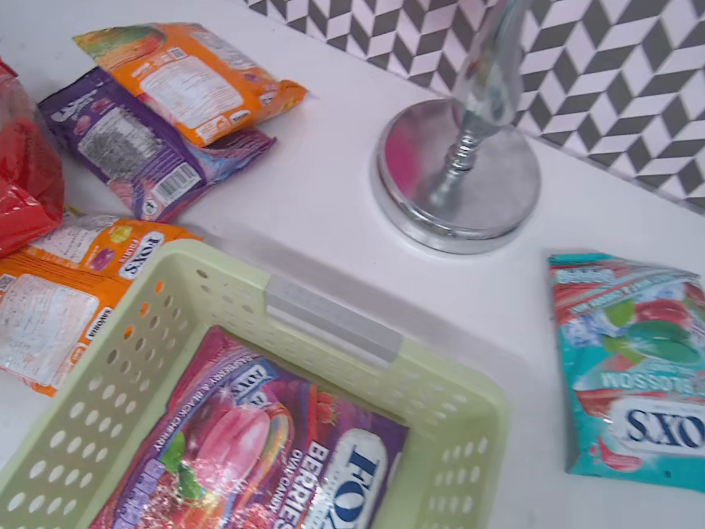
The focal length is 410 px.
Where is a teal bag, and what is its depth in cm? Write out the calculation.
Position in the image: (658, 414)
Edge pixels: (649, 264), (670, 485)
Size in pixels = √((670 − 649)² + (485 − 264)²) = 222 px
True size ≈ 17.1 cm
Distance from the camera = focal length × true size / size in pixels = 410 × 17.1 / 222 = 31.6 cm
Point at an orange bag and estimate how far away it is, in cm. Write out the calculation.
Position in the image: (187, 73)
Edge pixels: (104, 29), (259, 122)
Size in pixels = √((259 − 104)² + (122 − 29)²) = 181 px
True size ≈ 17.0 cm
Distance from the camera = focal length × true size / size in pixels = 410 × 17.0 / 181 = 38.5 cm
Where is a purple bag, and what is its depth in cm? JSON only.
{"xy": [158, 173], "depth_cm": 33.5}
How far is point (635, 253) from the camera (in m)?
0.36
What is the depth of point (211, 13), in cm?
44.2
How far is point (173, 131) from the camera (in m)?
0.35
